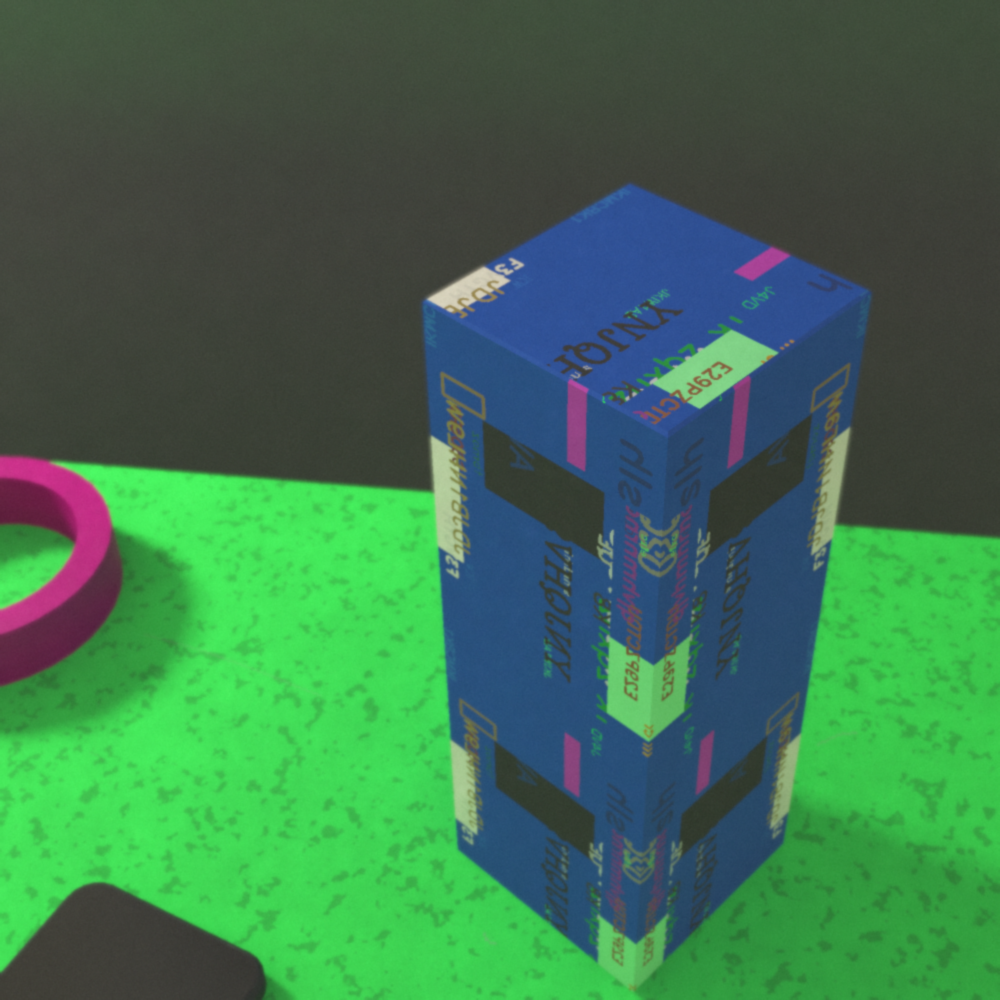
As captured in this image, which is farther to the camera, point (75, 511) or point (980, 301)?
point (980, 301)

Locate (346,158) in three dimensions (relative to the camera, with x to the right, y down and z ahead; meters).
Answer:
(-0.076, -0.169, 0.773)

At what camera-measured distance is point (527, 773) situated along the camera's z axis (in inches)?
16.90

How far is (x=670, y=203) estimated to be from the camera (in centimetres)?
38.2

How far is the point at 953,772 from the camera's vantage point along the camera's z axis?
0.51 meters

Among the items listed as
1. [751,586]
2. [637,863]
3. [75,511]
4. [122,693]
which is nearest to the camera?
[751,586]

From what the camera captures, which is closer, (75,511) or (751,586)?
(751,586)

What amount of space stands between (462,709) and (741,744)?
0.256 feet

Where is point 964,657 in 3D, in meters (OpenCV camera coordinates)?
(0.162, 0.055, 0.545)

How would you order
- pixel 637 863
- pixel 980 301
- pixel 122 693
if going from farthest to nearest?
1. pixel 980 301
2. pixel 122 693
3. pixel 637 863

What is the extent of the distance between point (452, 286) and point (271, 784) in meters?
0.22

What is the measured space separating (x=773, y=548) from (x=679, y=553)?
45 mm

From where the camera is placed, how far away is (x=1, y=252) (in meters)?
0.84

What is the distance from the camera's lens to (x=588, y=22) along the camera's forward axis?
70.8 centimetres

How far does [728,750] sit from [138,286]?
529 mm

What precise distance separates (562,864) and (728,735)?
0.07 meters

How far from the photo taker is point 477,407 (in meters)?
0.36

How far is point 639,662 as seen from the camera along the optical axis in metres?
0.36

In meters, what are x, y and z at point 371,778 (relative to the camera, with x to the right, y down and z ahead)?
(-0.042, 0.091, 0.511)

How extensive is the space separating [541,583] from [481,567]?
0.073 ft

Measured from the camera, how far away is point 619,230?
1.225 feet

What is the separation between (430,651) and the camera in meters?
0.55
